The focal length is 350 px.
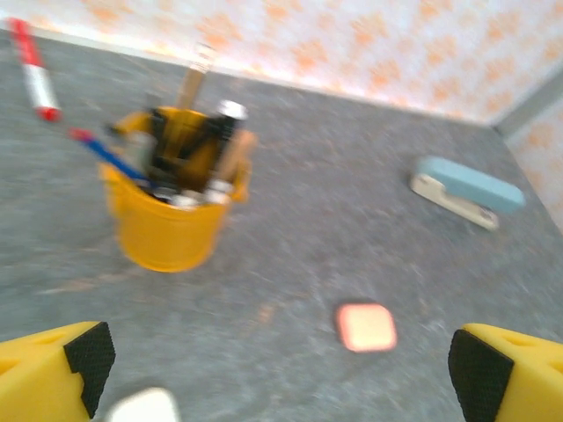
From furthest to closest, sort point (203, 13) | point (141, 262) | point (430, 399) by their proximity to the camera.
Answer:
point (203, 13) → point (430, 399) → point (141, 262)

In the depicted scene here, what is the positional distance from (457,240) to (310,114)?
0.278 m

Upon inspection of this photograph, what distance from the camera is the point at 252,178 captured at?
0.411 meters

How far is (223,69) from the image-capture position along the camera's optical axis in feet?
1.676

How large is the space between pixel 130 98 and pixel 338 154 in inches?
10.93

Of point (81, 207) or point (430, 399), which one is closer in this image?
point (81, 207)

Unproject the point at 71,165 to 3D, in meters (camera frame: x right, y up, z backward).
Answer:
(-0.203, 0.046, -0.339)

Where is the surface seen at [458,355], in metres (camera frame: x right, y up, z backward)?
(0.049, -0.039, -0.092)

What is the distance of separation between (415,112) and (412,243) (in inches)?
11.79

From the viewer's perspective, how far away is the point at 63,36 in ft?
1.431

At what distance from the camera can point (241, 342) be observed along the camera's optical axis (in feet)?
1.012

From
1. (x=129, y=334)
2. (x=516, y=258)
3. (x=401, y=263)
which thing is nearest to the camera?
(x=129, y=334)

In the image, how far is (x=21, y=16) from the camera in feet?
1.382

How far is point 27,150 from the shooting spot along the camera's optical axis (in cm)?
33.0

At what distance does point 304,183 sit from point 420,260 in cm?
17.8

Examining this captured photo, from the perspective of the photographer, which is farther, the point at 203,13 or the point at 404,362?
the point at 203,13

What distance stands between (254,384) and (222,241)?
0.137 metres

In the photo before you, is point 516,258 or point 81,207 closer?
point 81,207

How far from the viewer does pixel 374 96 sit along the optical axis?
62.8 cm

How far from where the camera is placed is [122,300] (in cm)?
29.2

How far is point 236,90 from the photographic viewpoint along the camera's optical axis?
485mm

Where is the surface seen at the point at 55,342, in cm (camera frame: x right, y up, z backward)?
(-5.0, -2.9, -7.7)

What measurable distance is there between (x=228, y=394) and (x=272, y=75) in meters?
0.459
